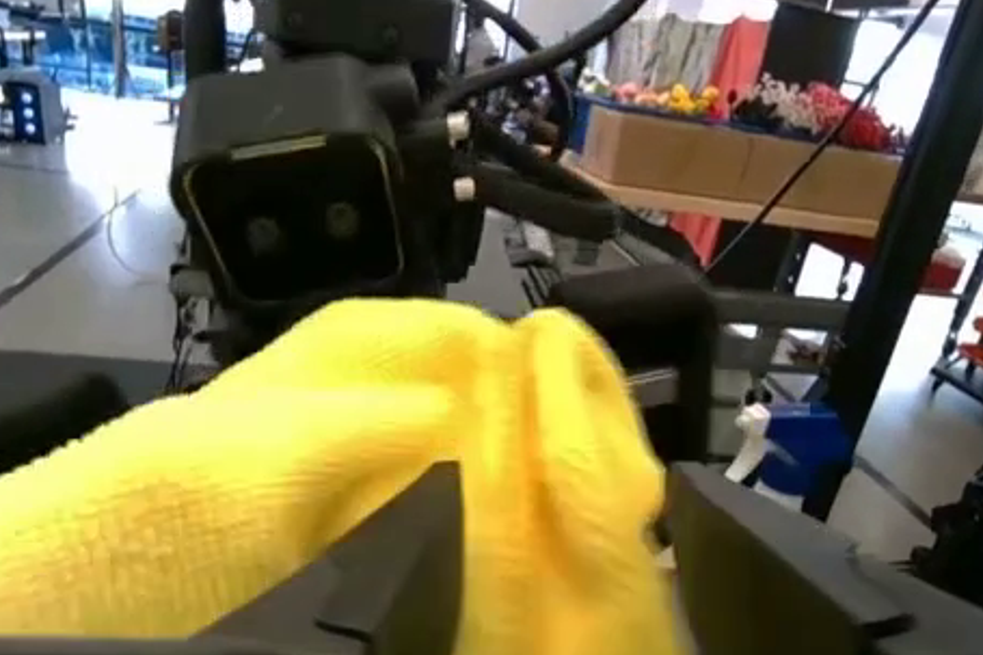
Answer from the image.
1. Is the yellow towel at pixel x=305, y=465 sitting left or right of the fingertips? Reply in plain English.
For the yellow towel at pixel x=305, y=465, it's left.
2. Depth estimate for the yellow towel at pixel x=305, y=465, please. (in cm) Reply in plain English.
Roughly 10.5 centimetres.
